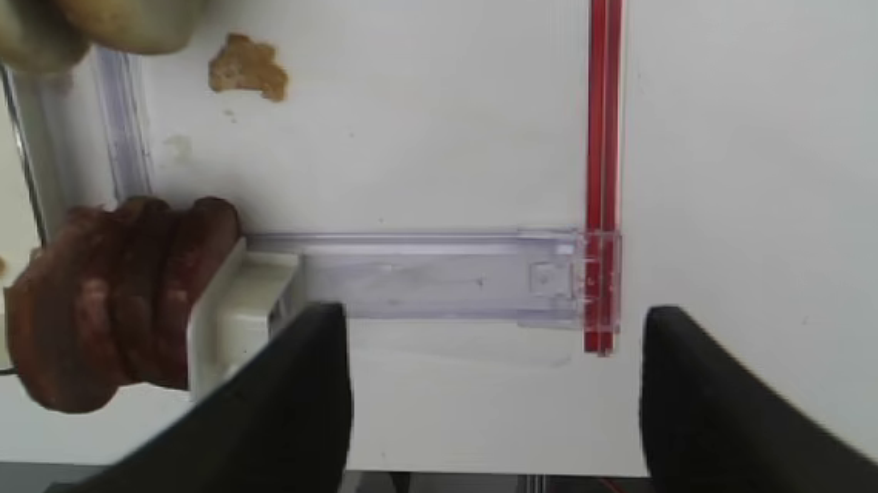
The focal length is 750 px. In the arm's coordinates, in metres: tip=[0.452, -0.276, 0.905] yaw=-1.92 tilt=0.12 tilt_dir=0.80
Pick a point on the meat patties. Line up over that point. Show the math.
Meat patties: at (108, 301)
Spot straight below the gripper: (539, 120)
Offset right in the picture ≈ -0.119 m
Offset up in the picture ≈ -0.041 m
Picture right, in the arm's axes = (cos(yaw), sin(yaw)) = (cos(-1.92), sin(-1.92)) = (-0.342, -0.940)
Picture up, in the arm's axes = (-sin(yaw), cos(yaw)) = (0.940, -0.342)
Move = offset right * picture right + offset up * picture up = -0.119 * (-0.342, -0.940) + (-0.041) * (0.940, -0.342) = (0.002, 0.126) m
Goal = tip + move = (0.452, -0.276) + (0.002, 0.126) = (0.454, -0.150) m
Distance to move = sqrt(0.002^2 + 0.126^2) = 0.126 m
Lined up before moving (within 0.02 m)? 0.126 >= 0.02, so no
